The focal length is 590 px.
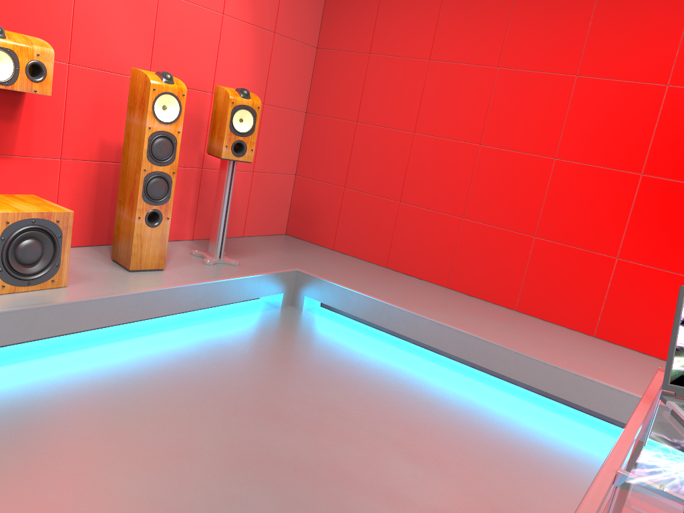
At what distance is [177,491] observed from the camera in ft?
6.10

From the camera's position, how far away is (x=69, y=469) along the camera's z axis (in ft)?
6.14

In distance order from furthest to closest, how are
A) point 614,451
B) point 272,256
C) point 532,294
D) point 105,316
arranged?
1. point 272,256
2. point 532,294
3. point 105,316
4. point 614,451

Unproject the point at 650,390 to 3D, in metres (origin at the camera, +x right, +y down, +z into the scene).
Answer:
(0.80, 0.35, 1.53)

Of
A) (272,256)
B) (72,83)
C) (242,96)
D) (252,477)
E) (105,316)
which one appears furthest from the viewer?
(272,256)

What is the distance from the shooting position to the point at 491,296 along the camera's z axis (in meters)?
3.95

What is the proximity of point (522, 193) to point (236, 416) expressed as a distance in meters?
2.36

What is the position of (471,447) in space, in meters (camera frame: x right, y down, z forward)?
(0.55, 0.80, 2.50)

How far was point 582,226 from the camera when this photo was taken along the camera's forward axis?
3.59 metres

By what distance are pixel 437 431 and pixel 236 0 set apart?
2.96 meters

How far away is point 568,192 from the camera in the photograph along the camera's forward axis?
11.9ft

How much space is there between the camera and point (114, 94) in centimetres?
334

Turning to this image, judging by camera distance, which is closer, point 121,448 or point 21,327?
point 121,448

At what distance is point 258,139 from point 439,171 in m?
1.34

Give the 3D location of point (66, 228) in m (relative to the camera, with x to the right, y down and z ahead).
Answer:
(-1.24, -0.12, 2.66)

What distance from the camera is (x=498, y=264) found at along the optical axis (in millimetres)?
3908

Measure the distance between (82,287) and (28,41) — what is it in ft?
3.78

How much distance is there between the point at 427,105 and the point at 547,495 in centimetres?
272

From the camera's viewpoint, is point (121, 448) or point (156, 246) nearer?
point (121, 448)

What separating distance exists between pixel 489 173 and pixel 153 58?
7.24ft

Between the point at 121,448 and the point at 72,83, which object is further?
the point at 72,83

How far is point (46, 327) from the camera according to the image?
252 cm

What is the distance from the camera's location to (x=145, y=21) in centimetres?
338
